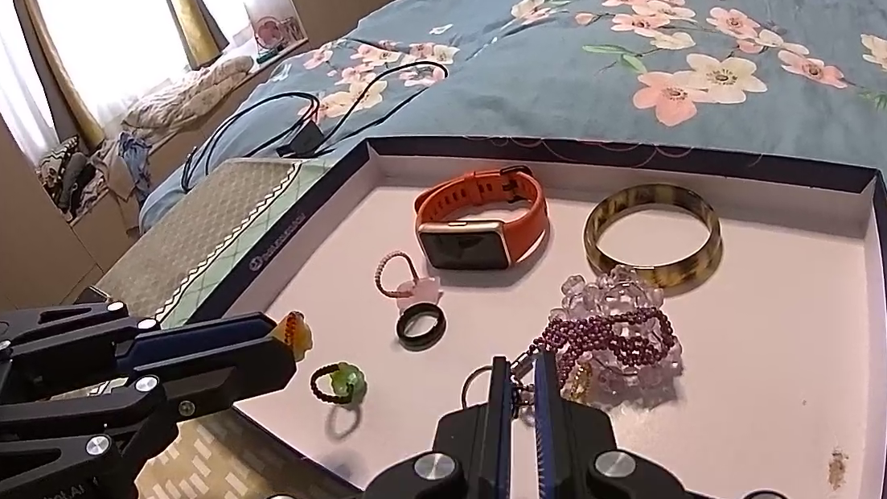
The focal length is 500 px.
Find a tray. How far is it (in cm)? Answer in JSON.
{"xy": [794, 391], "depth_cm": 14.9}
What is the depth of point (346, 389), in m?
0.189
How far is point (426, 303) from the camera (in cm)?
22.0
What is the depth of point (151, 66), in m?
1.827
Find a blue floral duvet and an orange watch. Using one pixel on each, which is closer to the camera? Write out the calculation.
Blue floral duvet: pixel (763, 17), depth ≈ 61.0 cm
Orange watch: pixel (450, 242), depth ≈ 22.5 cm
Depths: 22.5 < 61.0
Closer: orange watch
